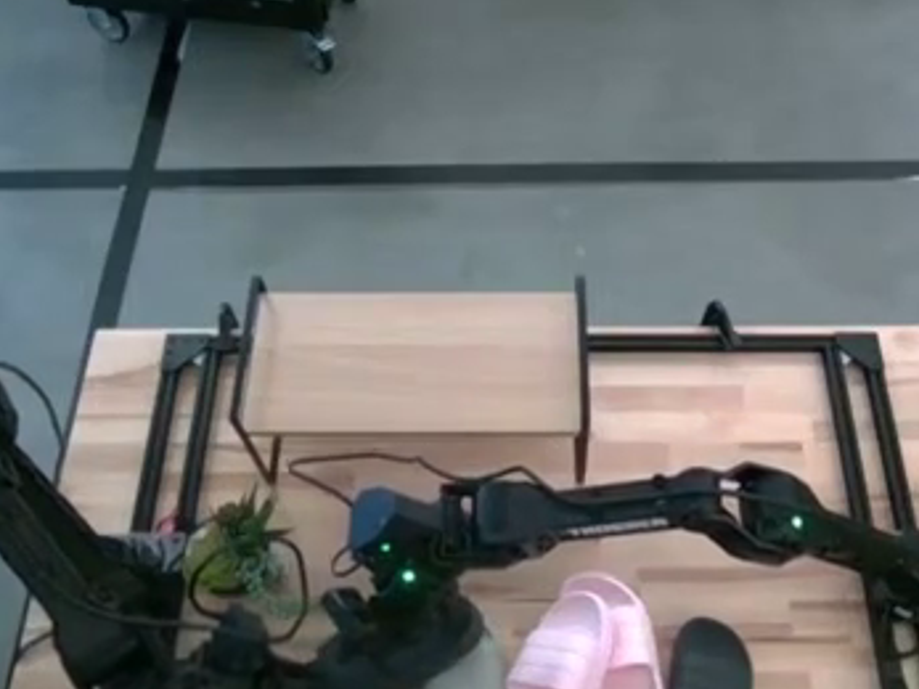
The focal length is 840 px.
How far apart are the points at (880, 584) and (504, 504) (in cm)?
44.5
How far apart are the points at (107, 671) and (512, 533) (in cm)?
38.7
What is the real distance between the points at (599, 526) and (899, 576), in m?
0.364
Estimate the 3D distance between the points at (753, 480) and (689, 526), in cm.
8.8
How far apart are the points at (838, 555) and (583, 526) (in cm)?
26.9
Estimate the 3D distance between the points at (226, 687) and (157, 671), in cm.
7.9
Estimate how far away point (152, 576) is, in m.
0.934
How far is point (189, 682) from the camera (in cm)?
81.6
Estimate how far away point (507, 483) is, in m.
0.792
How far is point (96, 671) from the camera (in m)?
0.757
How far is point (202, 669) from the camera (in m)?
0.825
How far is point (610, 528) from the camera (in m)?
0.764
